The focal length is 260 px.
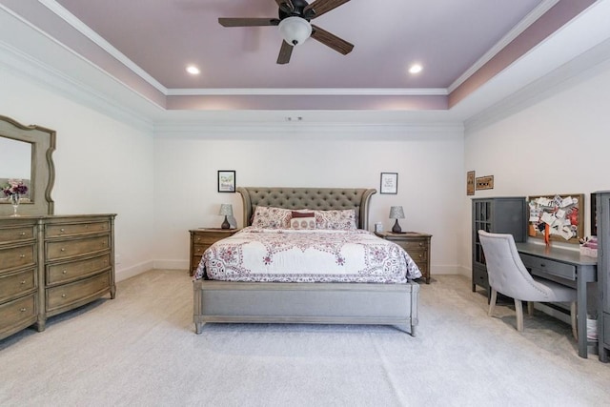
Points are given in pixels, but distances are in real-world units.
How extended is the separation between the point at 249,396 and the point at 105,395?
3.04 feet

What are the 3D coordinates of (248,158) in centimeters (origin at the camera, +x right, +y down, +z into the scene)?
(-104, -82, 484)

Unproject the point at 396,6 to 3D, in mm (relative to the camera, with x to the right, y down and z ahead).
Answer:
(815, -1749, 2346)

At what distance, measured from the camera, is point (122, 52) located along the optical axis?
317 centimetres

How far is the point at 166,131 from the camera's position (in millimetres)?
4863

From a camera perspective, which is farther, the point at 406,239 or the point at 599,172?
the point at 406,239

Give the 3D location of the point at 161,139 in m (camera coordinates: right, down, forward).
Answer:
(-2.64, -1.18, 4.88)

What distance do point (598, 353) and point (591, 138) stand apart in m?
1.94

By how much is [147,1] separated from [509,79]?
386cm

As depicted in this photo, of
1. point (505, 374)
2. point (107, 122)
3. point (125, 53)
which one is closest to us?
point (505, 374)

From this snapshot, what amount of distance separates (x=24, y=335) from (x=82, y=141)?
2.33 meters

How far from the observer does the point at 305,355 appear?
7.11 ft

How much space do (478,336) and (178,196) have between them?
483 centimetres

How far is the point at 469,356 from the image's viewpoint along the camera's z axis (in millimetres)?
2156

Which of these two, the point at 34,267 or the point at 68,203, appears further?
the point at 68,203

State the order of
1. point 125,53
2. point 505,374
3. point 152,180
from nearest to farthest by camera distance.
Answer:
point 505,374 < point 125,53 < point 152,180

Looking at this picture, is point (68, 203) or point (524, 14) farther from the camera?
point (68, 203)

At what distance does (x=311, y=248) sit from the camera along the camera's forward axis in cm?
257

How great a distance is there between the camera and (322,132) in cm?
480

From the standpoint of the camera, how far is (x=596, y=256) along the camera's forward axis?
2.34 m

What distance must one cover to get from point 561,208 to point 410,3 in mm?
2631

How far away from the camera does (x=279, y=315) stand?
2479 mm

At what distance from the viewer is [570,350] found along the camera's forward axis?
7.38 ft
